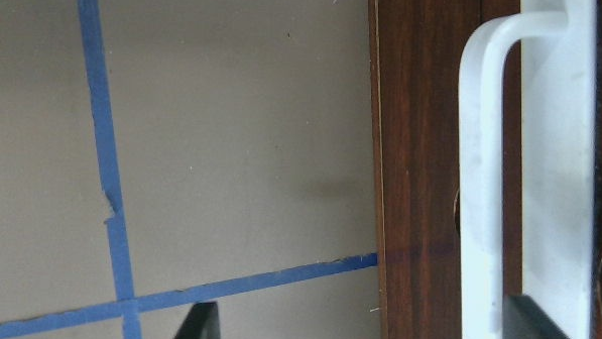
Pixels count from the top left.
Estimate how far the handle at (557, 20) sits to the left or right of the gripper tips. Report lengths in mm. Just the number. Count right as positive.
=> 58
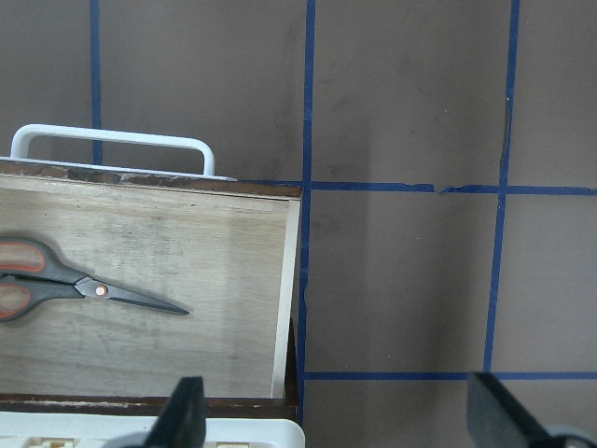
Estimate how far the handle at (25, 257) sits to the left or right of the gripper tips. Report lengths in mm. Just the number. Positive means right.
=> -257
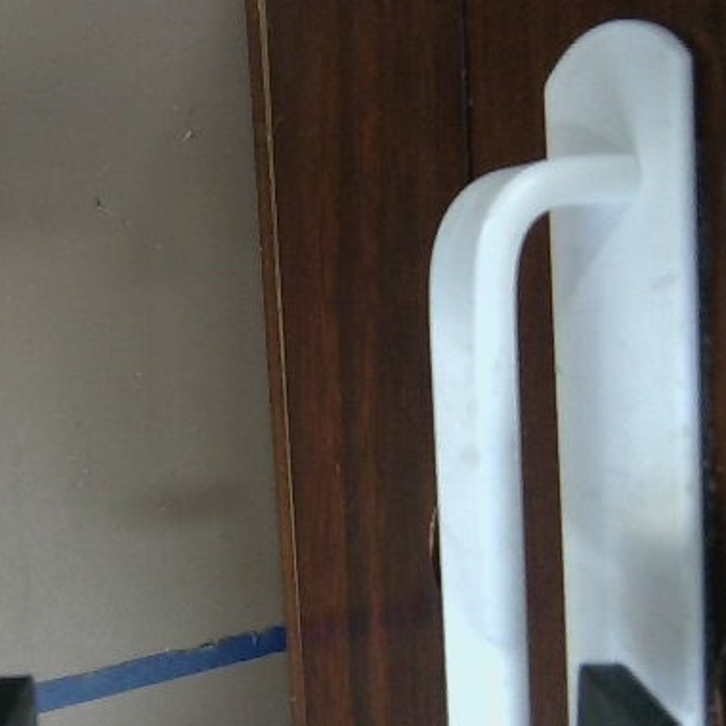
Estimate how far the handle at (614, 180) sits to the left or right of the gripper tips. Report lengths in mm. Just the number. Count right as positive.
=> 45
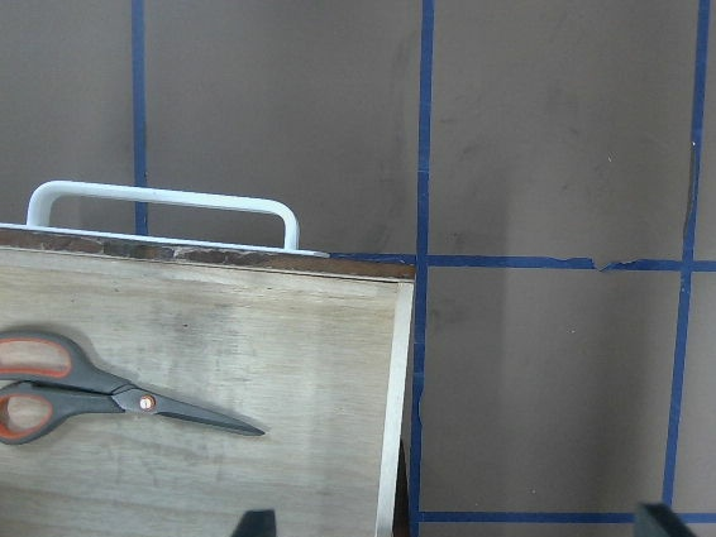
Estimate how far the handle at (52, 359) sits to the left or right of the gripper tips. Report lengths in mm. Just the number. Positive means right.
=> -249
